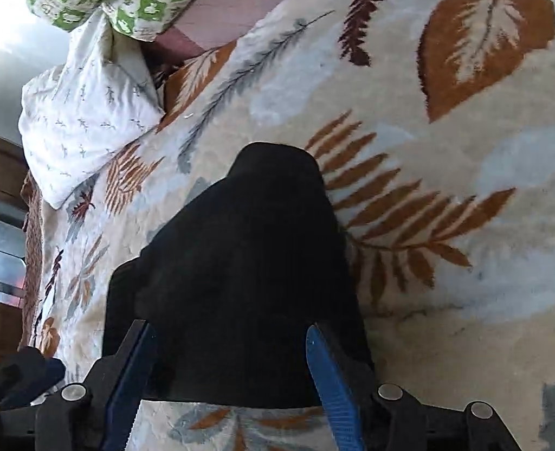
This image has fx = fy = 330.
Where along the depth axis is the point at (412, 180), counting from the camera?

194 millimeters

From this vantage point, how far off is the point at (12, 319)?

825 millimeters

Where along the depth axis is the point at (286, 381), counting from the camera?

156 millimeters

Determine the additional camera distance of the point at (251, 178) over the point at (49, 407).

147 millimeters

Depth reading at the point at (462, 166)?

175 millimeters

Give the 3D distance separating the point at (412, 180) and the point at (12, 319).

1203 millimeters

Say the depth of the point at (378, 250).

193 millimeters

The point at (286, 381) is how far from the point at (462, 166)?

156 millimeters

